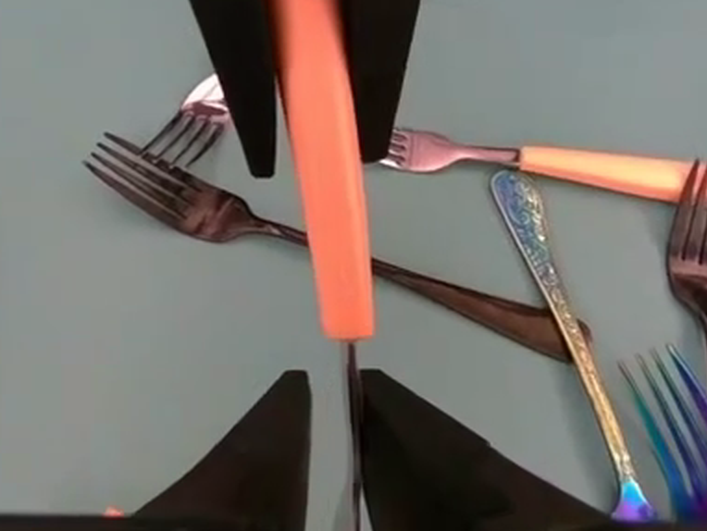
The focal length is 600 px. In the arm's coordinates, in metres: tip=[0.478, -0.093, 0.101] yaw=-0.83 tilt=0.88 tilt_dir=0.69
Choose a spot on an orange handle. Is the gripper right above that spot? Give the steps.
Orange handle: at (322, 191)
Where the gripper would land: (286, 504)
Offset right in the image ≈ -0.004 m
Offset up in the image ≈ 0.024 m
Image right, in the arm's axes = (cos(yaw), sin(yaw)) = (cos(-0.83), sin(-0.83)) = (0.675, -0.738)
Image up, in the arm's axes = (-sin(yaw), cos(yaw)) = (0.738, 0.675)
Move = offset right · image right + offset up · image up = -0.004 · (0.675, -0.738) + 0.024 · (0.738, 0.675) = (0.015, 0.019) m
New position = tip + move = (0.478, -0.093) + (0.015, 0.019) = (0.493, -0.074) m
Length of the move = √(0.015² + 0.019²) = 0.024 m
Lined up (within 0.02 m)? 0.024 ≥ 0.02, so no
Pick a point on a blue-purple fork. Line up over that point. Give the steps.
Blue-purple fork: at (685, 450)
Where the gripper would land: (286, 504)
Offset right in the image ≈ 0.139 m
Offset up in the image ≈ 0.017 m
Image right, in the arm's axes = (cos(yaw), sin(yaw)) = (cos(-0.83), sin(-0.83)) = (0.675, -0.738)
Image up, in the arm's axes = (-sin(yaw), cos(yaw)) = (0.738, 0.675)
Move = offset right · image right + offset up · image up = 0.139 · (0.675, -0.738) + 0.017 · (0.738, 0.675) = (0.106, -0.091) m
New position = tip + move = (0.478, -0.093) + (0.106, -0.091) = (0.584, -0.184) m
Length of the move = √(0.106² + (-0.091)²) = 0.140 m
Lined up before the move (within 0.02 m)? 0.140 ≥ 0.02, so no
